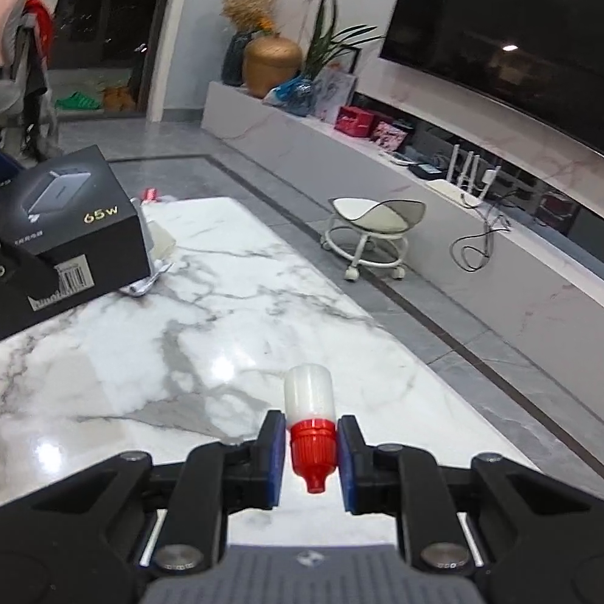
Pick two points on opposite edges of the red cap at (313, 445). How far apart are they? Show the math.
Physical span ≈ 2.2 cm
Edge pixels: (313, 419), (315, 493)
Span in the image = sqrt((315 - 313)^2 + (493 - 419)^2) = 74 px
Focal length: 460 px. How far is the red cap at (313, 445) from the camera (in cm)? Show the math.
Depth = focal length * physical span / span in the image = 460 * 2.2 / 74 = 13.7 cm
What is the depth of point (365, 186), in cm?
178.7
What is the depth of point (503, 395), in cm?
122.6
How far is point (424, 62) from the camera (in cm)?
159.3
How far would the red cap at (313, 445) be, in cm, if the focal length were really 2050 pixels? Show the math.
Depth = focal length * physical span / span in the image = 2050 * 2.2 / 74 = 60.9 cm
